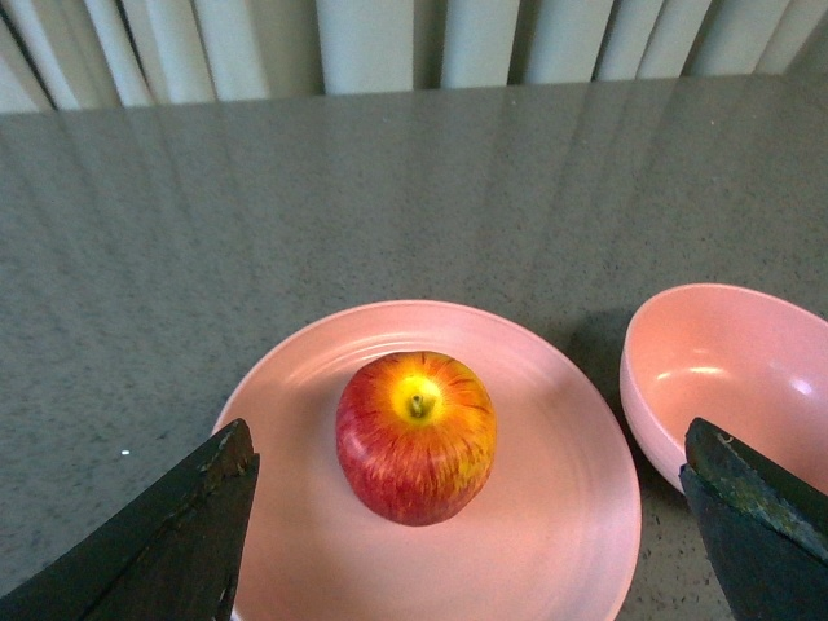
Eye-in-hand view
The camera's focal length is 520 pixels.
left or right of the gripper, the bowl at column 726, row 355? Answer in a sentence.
Horizontally, the bowl at column 726, row 355 is offset from the gripper to the right.
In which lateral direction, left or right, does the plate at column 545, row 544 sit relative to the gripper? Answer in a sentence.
Horizontally, the plate at column 545, row 544 is offset from the gripper to the right.
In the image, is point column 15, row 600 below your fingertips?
Yes.
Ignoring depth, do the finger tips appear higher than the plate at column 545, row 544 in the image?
Yes.
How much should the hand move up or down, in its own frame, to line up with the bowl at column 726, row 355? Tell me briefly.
Go 10.1 cm down.
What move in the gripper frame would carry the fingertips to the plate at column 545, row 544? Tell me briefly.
Shift 5.1 cm right, 13.7 cm down and 7.4 cm forward.
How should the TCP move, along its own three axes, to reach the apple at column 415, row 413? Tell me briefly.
You'd move 0.8 cm left, 6.7 cm down and 8.3 cm forward.
